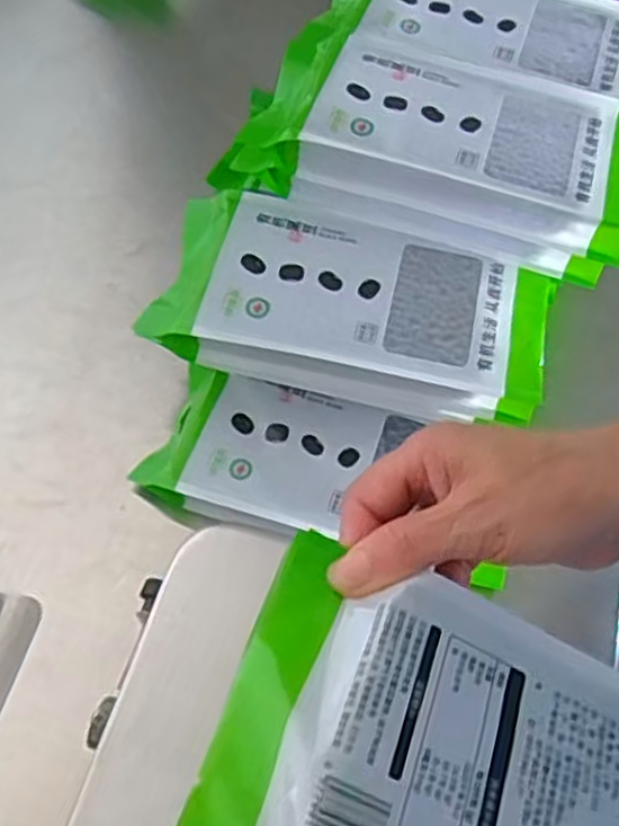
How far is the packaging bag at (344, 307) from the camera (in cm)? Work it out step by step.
Edges: (154, 298), (543, 395)
Actual span ~ 27.5 cm
Span in pixels = sqrt((543 - 154)**2 + (395 - 298)**2) = 401 px
Focal length ~ 800 px
Depth = focal length * actual span / span in pixels = 800 * 27.5 / 401 = 54.9 cm
